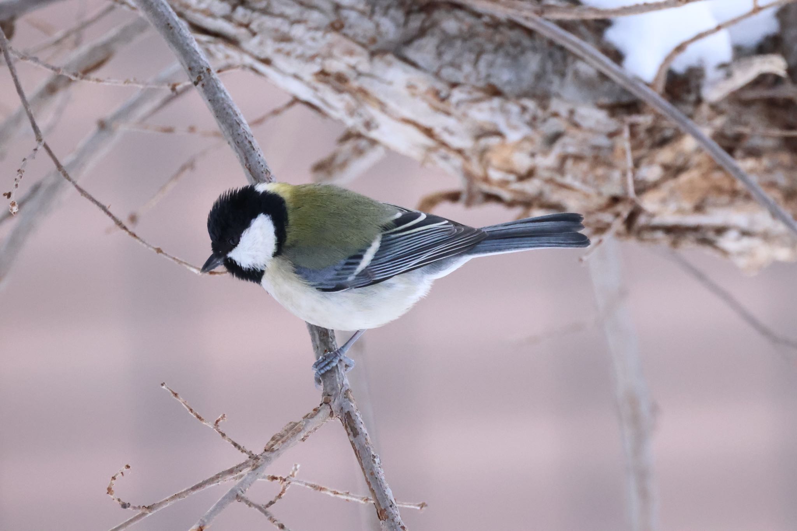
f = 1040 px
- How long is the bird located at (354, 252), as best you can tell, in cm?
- Estimated 13.3 cm.
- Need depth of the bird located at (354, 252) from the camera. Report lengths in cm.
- Depth: 37.1 cm.
